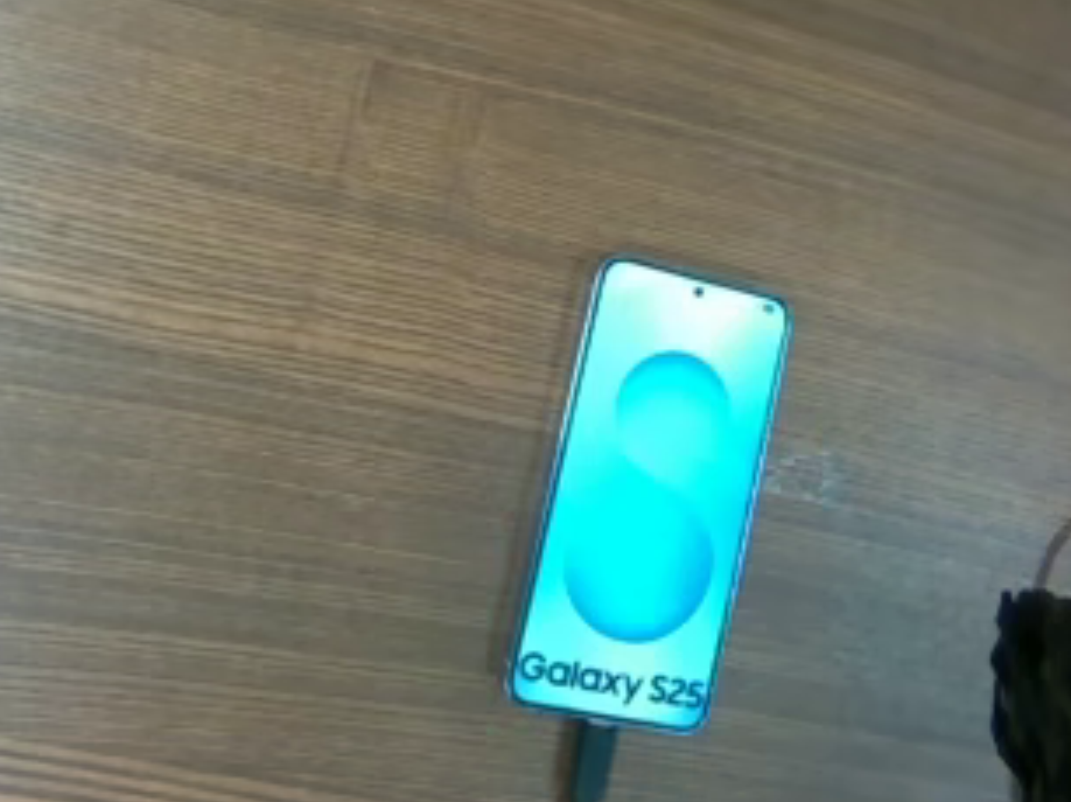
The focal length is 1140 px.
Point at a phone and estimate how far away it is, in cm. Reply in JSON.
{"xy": [684, 337], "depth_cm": 37.6}
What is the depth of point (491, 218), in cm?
37.0
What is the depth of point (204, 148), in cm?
34.8
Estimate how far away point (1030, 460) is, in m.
0.418
